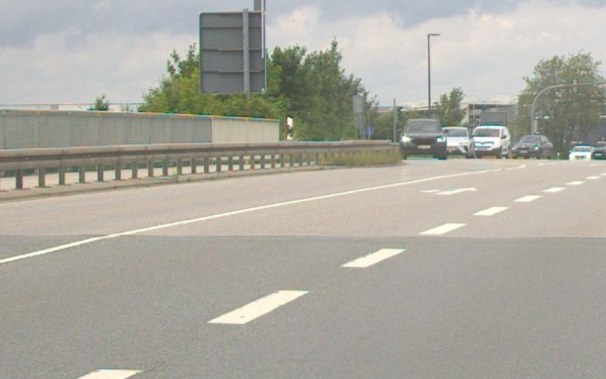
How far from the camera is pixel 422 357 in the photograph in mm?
14965

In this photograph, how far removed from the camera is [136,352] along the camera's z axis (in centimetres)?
1525

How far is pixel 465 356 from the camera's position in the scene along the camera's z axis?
15123 millimetres

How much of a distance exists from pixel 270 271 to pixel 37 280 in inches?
89.8

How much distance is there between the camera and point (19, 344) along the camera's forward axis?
51.1ft

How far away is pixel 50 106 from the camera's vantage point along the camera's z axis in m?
53.0

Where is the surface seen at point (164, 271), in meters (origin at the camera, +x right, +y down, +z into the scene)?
(-1.15, 0.67, 22.11)

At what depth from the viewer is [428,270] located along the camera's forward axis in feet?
73.8

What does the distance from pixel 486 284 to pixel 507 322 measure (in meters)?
3.46

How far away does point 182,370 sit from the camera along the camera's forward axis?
47.0 feet

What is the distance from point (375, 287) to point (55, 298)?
2.78 m

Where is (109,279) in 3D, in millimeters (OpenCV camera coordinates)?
(-1511, 699, 20921)

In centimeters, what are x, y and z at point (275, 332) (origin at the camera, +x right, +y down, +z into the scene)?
(-17, 88, 1660)

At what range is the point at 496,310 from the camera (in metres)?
18.4

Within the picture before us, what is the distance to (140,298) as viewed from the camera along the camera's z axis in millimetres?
19174

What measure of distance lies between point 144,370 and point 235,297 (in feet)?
17.0
